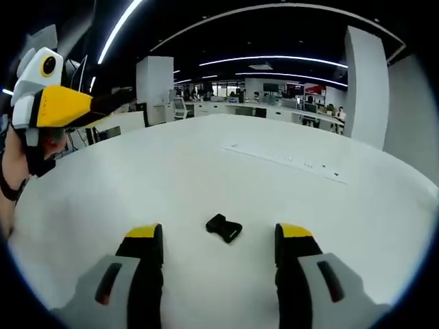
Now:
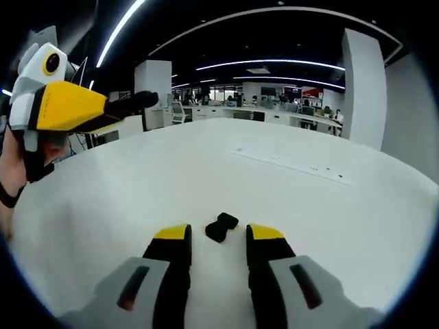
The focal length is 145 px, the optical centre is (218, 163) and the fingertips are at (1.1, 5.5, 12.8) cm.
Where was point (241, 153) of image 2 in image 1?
[236, 149]
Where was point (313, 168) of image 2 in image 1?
[308, 166]
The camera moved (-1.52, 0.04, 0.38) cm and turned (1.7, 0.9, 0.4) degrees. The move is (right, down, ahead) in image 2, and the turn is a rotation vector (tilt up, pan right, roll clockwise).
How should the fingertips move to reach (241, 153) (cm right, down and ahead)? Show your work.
Same point in image 1: (236, 149)
Lens distortion: small
Without the rotation = (236, 149) rotated by (-1.7, -0.9, -0.4) degrees = (234, 153)
Shift in x = 234 - 241 = -7 px, too small to triangulate
Depth by eye ~ 33.3 cm
Right of the camera ~ 5.2 cm
Down from the camera ~ -2.5 cm
Offset = (right, down, depth) - fingertips = (5.2, -2.5, 33.3) - (1.1, 5.5, 12.8) = (4.1, -8.0, 20.5) cm
Would the fingertips close on that exact spot? no
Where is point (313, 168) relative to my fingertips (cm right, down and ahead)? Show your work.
Same point in image 1: (308, 166)
Lens distortion: too large to triangulate
Depth by eye ~ 25.2 cm
Right of the camera ~ 19.5 cm
Down from the camera ~ 1.0 cm
Offset = (right, down, depth) - fingertips = (19.5, 1.0, 25.2) - (1.1, 5.5, 12.8) = (18.4, -4.5, 12.4) cm
Would the fingertips close on that exact spot? no
